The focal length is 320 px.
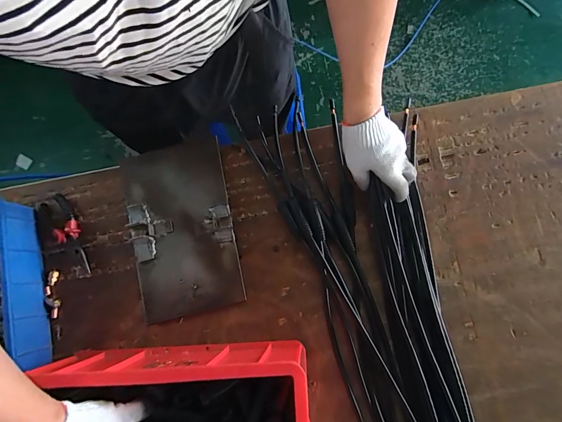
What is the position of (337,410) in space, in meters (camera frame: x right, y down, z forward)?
(0.092, 0.322, 0.516)

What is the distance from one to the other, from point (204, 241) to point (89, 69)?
31.9 cm

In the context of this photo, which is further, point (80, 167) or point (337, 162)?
point (80, 167)

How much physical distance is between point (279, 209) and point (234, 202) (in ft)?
0.28

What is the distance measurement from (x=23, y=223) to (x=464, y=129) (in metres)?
0.80

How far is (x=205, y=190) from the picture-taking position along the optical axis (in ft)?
1.94

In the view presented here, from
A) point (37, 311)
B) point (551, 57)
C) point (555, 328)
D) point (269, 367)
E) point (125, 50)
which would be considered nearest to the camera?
point (125, 50)

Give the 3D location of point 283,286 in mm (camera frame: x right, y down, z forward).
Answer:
(6, 131, 563)

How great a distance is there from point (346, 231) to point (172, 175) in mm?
328

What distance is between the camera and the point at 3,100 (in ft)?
5.42

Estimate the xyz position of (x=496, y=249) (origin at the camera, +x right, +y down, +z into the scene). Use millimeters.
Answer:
(370, 67, 523)

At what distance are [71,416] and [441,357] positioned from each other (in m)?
0.50

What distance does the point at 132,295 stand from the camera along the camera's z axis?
58.4 cm

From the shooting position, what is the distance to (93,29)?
0.27 m

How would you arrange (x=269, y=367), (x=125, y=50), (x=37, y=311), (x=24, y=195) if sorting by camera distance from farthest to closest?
(x=24, y=195)
(x=37, y=311)
(x=269, y=367)
(x=125, y=50)

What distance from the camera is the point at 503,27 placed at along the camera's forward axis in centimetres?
136.0

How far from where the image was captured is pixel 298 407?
0.40m

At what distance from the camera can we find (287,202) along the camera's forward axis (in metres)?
0.56

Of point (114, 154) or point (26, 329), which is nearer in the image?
point (26, 329)

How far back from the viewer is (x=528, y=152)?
53.9 centimetres

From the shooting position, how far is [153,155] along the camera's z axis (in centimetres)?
62.6

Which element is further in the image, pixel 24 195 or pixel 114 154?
pixel 114 154

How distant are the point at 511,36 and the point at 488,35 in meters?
0.10
